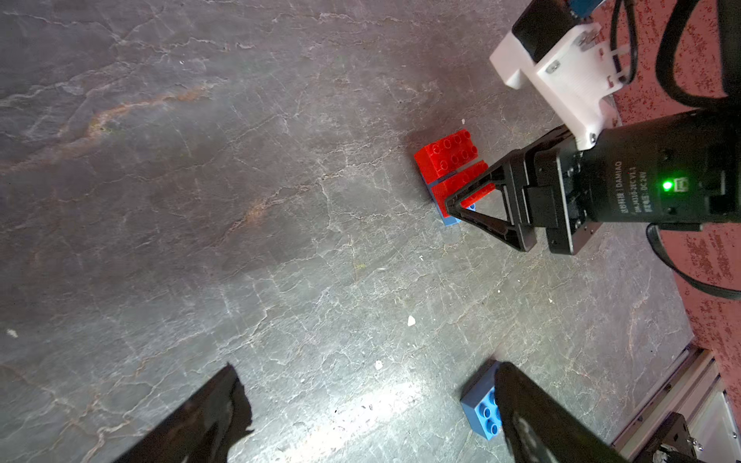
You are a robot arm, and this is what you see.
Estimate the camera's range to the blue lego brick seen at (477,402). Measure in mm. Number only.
247
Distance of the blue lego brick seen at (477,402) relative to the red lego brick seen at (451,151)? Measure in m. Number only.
0.23
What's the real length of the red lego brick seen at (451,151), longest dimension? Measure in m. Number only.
0.06
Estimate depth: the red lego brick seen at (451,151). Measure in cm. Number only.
26
